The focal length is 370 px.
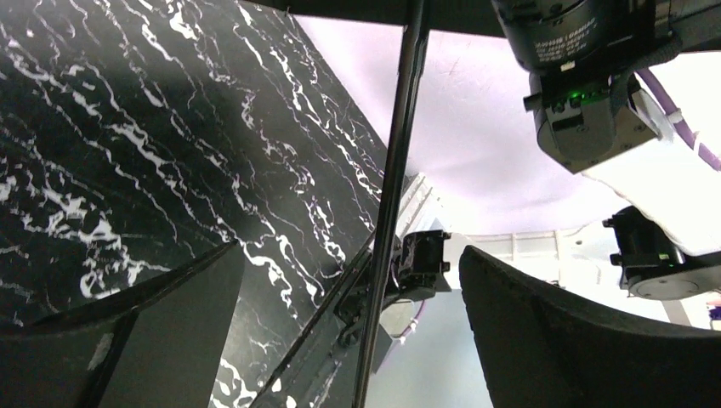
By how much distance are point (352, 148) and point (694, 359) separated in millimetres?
633

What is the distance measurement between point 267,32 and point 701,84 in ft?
2.028

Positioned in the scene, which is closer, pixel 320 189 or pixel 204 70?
pixel 204 70

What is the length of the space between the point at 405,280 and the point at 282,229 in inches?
7.17

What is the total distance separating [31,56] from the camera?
0.366 metres

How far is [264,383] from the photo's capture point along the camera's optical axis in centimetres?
42.4

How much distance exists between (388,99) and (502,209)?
32.1 centimetres

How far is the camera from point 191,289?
0.104 meters

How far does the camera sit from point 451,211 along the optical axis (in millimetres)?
808

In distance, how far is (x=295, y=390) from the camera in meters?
0.448

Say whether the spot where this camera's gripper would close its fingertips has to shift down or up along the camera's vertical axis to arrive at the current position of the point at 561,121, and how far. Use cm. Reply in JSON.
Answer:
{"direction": "up", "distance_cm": 7.1}

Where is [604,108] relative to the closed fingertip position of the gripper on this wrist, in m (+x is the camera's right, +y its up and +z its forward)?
(0.150, 0.076, 0.064)

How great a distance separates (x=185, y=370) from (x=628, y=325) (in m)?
0.106

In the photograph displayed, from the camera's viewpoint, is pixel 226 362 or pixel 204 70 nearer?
pixel 226 362

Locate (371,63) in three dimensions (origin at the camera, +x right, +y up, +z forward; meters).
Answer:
(0.032, 0.267, 0.679)

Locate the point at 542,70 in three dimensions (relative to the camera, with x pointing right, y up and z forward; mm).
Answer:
(119, 86, 229)

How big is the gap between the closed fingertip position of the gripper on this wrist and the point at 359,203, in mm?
486

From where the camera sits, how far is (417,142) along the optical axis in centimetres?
73.7

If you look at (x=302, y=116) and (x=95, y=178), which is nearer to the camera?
(x=95, y=178)

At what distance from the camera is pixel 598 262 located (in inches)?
15.70

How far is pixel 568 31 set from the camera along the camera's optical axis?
0.196m

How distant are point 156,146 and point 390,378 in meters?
0.456

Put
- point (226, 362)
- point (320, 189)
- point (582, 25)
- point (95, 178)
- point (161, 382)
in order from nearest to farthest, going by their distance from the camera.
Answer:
point (161, 382) → point (582, 25) → point (95, 178) → point (226, 362) → point (320, 189)

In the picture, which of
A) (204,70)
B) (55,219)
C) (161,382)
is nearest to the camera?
(161,382)

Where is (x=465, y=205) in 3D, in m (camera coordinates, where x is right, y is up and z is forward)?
(0.238, 0.005, 0.784)

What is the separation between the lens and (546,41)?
0.667 feet

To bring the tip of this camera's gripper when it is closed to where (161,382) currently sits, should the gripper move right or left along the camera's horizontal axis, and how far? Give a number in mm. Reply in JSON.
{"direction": "left", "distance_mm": 44}
